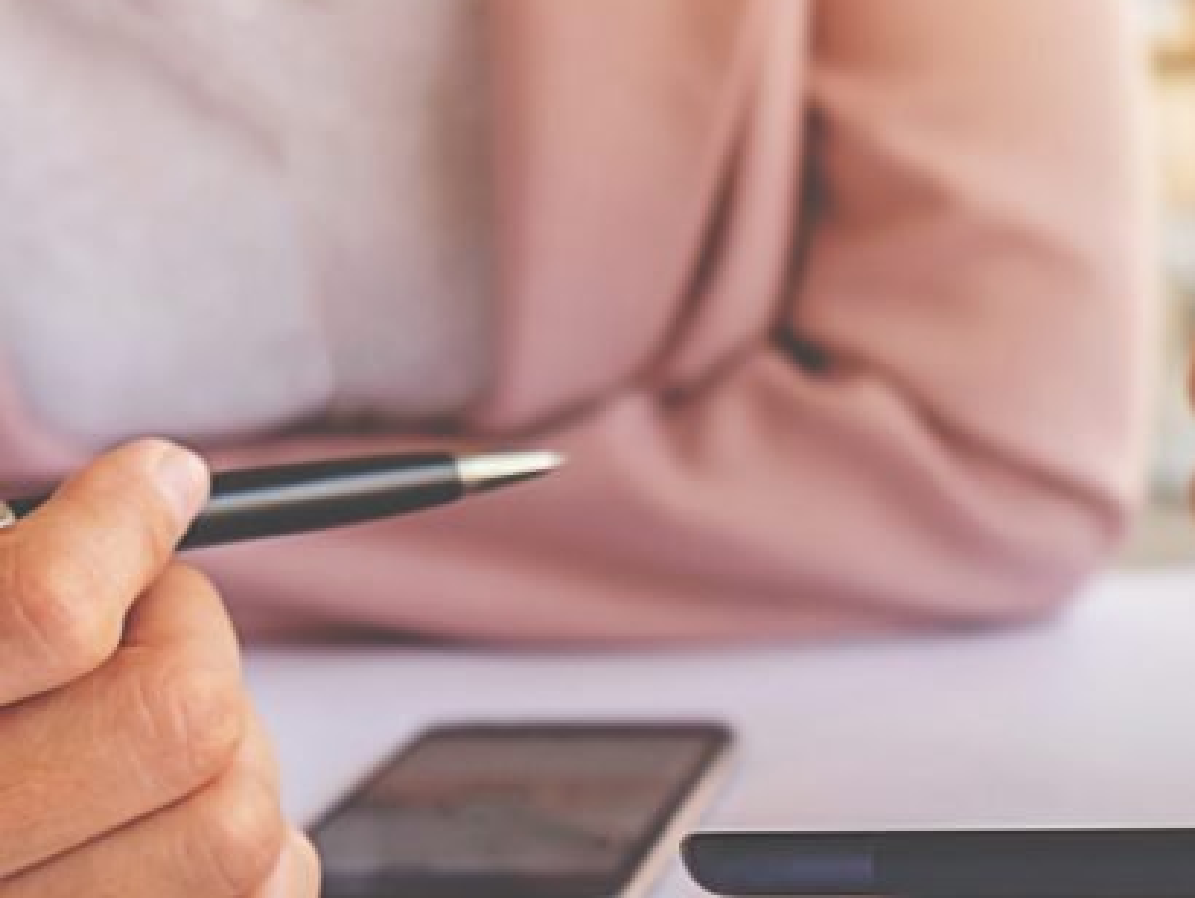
Let me know the depth of the smartphone on desk at pixel (514,829). [mm] Digits only.
796
For this image, determine the depth of the surface at (665,118). [mm] Digits only.
1008
So how far is the smartphone on desk at pixel (514,829) from the surface at (665,118) (mm)? Digits only.
266
How far is the surface at (161,304) from where the picture was taken (mm)? Digits only.
994
